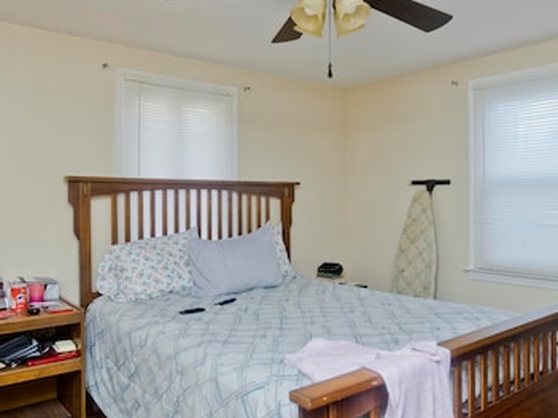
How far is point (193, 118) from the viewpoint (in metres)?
3.62

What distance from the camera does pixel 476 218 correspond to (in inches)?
142

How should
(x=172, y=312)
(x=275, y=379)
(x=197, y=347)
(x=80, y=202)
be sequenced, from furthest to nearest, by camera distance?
(x=80, y=202) > (x=172, y=312) > (x=197, y=347) > (x=275, y=379)

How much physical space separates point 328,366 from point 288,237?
2.53 m

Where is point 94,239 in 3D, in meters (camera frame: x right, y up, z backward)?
(-1.17, -0.19, -3.18)

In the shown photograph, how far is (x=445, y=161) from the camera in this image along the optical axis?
12.4 feet

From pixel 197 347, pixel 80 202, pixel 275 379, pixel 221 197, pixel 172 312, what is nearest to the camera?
pixel 275 379

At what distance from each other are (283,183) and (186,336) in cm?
210

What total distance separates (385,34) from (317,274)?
2102 millimetres

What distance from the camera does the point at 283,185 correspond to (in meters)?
4.08

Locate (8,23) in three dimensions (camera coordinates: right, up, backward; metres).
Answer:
(-1.55, 1.07, -2.89)

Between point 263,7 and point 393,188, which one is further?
point 393,188

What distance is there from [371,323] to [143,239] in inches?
64.5

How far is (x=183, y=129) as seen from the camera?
357cm

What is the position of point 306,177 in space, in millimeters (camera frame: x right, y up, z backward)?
(238, 276, -4318)

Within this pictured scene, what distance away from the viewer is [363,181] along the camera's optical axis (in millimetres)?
4456

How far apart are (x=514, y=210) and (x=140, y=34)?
8.93 ft

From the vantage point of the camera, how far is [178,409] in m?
1.97

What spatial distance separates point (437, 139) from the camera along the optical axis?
3828mm

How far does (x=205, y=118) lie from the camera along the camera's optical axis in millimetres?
3681

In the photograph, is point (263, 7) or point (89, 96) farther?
point (89, 96)

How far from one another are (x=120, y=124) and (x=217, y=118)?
2.45 ft

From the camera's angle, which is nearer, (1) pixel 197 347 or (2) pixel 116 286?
(1) pixel 197 347
